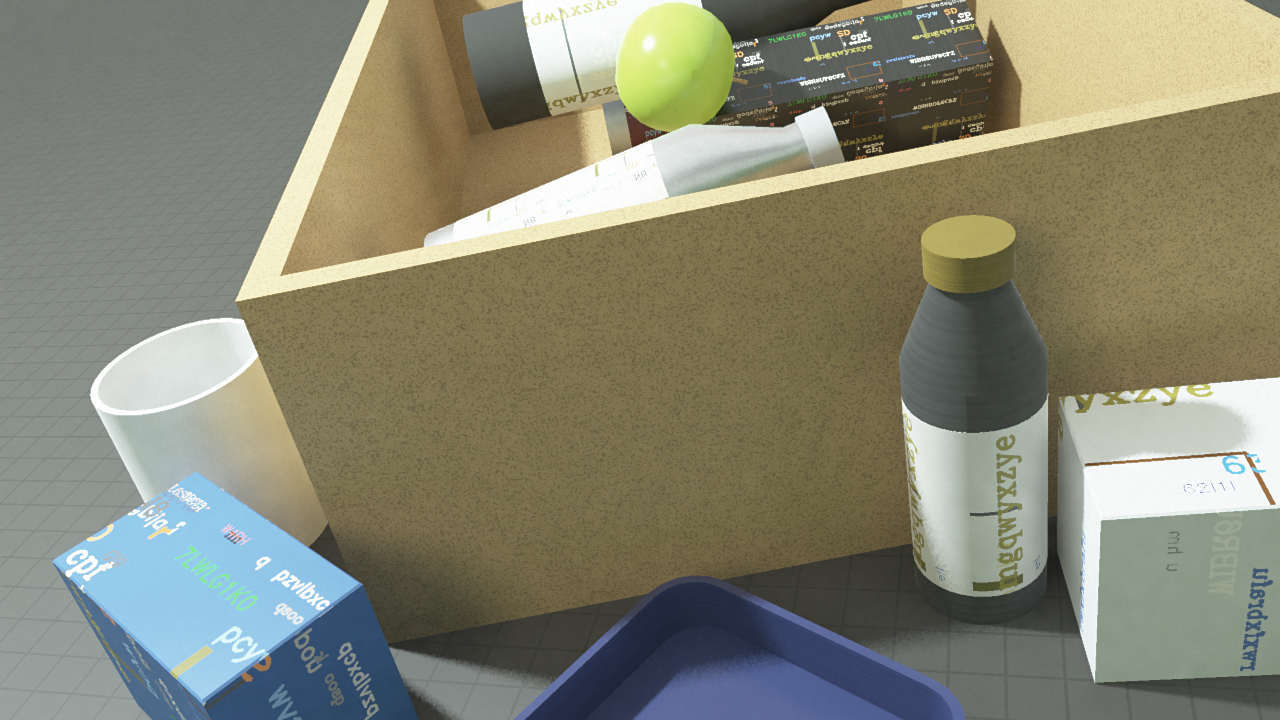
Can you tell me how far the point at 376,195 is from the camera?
1.965 feet

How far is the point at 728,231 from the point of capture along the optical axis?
410 mm

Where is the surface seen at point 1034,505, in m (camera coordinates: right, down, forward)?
(0.142, 0.052, 0.423)

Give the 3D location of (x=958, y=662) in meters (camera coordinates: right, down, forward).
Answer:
(0.118, 0.112, 0.435)

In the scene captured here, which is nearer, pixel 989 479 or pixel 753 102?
pixel 989 479

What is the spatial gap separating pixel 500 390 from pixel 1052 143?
0.214 metres

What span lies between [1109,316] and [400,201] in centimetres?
38.4

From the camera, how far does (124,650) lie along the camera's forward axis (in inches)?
17.16

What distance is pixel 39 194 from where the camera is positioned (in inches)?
42.50

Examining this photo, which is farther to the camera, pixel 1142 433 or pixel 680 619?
pixel 680 619

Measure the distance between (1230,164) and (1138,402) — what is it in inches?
3.50

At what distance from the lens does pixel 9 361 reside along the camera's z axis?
795mm

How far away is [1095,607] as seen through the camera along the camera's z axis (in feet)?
1.311

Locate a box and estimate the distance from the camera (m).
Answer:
[230,616], 0.404 m

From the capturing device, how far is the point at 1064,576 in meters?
0.460

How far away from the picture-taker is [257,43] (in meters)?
1.405

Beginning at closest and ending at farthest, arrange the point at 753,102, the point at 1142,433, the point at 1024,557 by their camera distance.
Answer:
the point at 1142,433
the point at 1024,557
the point at 753,102

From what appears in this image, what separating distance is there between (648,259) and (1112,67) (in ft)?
1.004
